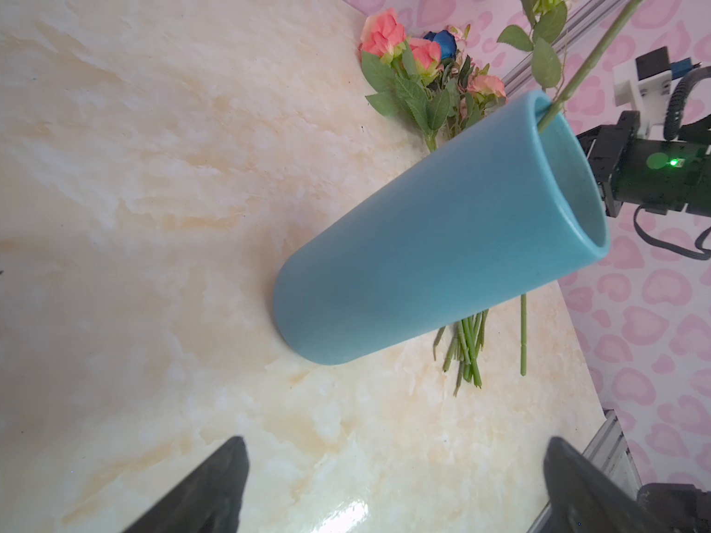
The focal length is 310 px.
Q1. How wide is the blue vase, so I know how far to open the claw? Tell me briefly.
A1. It measures about 3.0 inches.

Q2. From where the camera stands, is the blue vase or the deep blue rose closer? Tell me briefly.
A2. It looks like the blue vase is nearer.

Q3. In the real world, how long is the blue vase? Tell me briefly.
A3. Looks like 8.5 inches.

